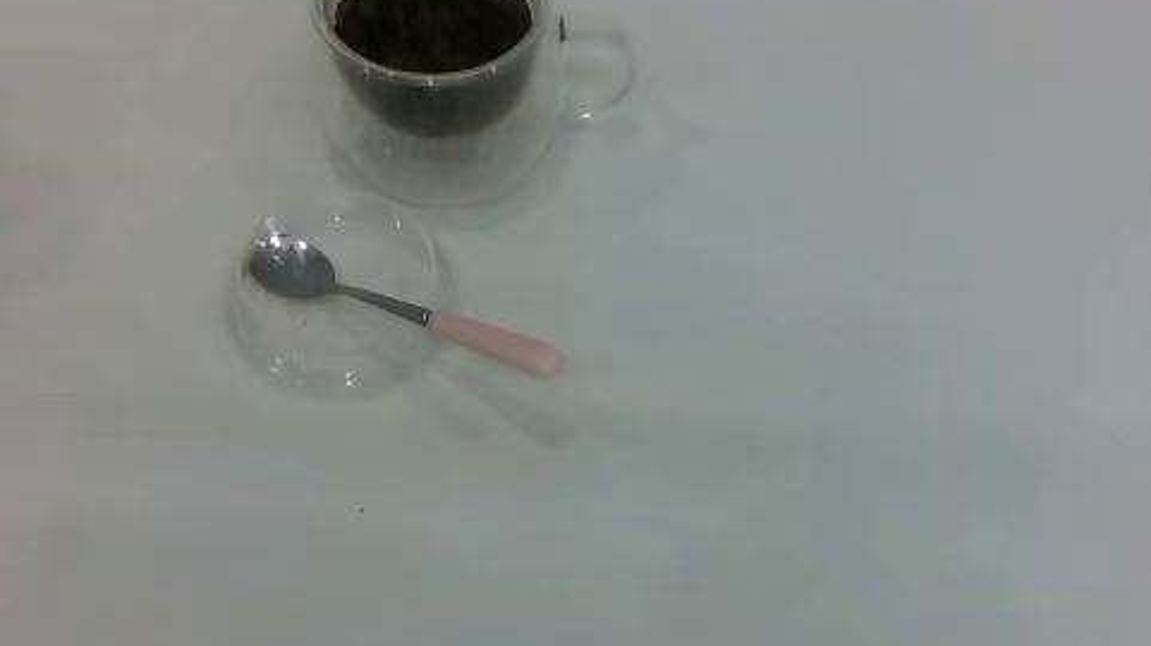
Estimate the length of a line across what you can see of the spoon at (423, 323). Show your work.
Actual size ≈ 12.2 cm
Opposite edges: (252, 251), (543, 374)
Size in the image = √((543 - 252)² + (374 - 251)²) = 316 px
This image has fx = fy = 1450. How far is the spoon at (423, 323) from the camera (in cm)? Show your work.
Depth = focal length × actual size / size in the image = 1450 × 12.2 / 316 = 56.0 cm
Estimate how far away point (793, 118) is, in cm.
60.5
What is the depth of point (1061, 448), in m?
0.535
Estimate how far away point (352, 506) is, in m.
0.510
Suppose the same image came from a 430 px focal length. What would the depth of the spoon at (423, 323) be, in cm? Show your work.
Depth = focal length × actual size / size in the image = 430 × 12.2 / 316 = 16.6 cm
